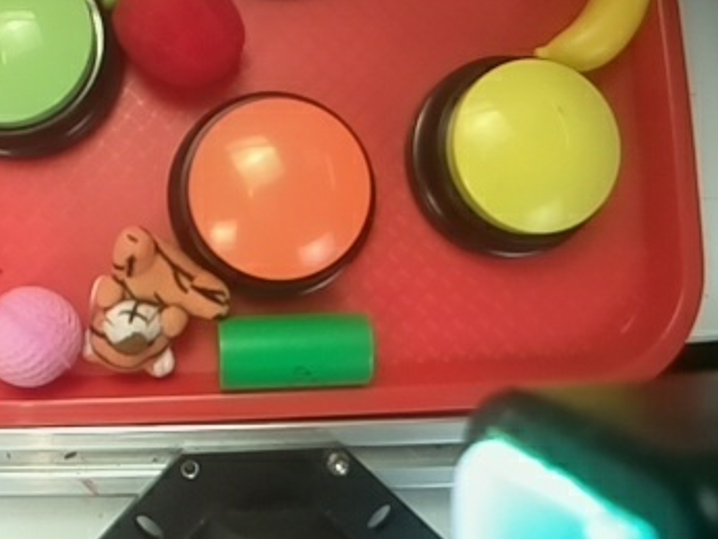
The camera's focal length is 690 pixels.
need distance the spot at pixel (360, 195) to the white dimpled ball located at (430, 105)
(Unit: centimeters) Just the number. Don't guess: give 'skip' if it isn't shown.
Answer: skip
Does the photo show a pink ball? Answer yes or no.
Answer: Yes.
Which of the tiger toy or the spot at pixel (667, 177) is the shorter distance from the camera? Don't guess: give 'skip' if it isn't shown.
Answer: tiger toy
